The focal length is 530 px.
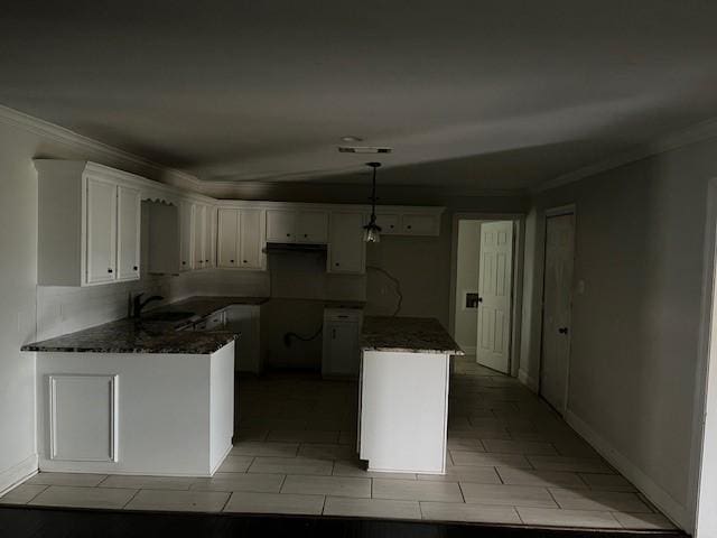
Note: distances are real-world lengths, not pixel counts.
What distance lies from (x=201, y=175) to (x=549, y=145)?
4.02 m

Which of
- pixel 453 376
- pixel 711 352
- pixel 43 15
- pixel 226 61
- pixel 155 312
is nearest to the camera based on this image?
pixel 43 15

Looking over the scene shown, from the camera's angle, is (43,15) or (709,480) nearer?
(43,15)

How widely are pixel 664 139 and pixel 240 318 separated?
475 cm

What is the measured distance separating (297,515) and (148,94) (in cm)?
258

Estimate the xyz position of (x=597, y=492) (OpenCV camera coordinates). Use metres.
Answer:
(1.65, 1.54, 3.68)

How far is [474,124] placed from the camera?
3377mm

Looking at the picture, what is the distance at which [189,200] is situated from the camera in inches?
224

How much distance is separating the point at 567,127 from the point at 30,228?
3.58 m

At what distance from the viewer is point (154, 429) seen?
12.1ft

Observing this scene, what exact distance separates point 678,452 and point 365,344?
210cm

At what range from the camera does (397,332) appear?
177 inches

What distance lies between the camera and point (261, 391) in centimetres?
592

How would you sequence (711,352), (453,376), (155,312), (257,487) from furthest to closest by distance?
(453,376), (155,312), (257,487), (711,352)

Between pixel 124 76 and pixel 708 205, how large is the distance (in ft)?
10.6

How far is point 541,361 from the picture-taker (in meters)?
6.05

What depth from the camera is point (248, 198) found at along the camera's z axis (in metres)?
7.01

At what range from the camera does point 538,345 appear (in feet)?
20.3

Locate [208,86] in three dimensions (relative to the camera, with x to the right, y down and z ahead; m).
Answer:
(-0.76, -0.93, 2.72)

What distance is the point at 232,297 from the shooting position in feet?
22.7

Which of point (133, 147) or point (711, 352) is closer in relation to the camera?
point (711, 352)

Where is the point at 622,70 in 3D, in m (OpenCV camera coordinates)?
(1.13, -0.85, 2.29)
